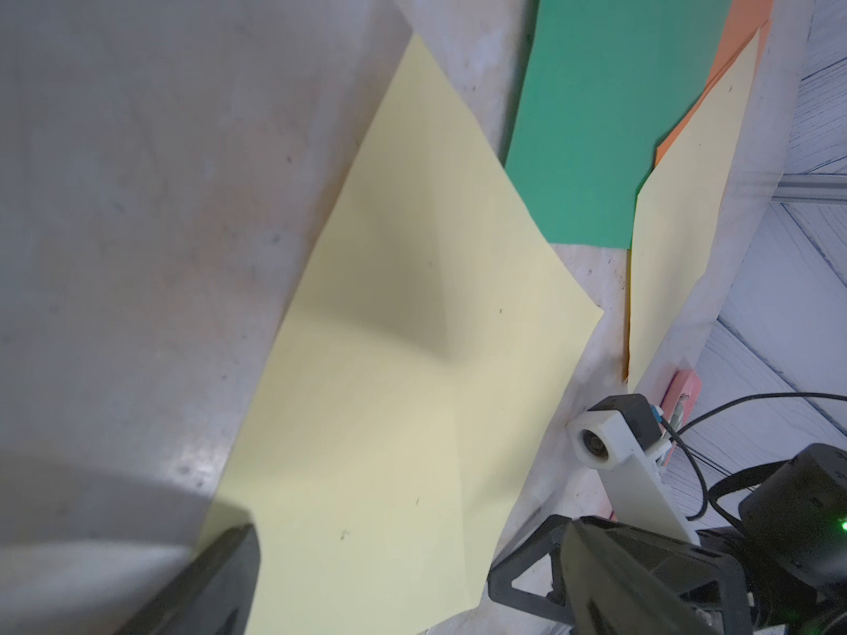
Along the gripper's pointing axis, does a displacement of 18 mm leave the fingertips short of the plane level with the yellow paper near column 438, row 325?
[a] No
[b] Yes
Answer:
b
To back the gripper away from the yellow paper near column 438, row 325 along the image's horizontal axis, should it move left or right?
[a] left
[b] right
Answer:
a
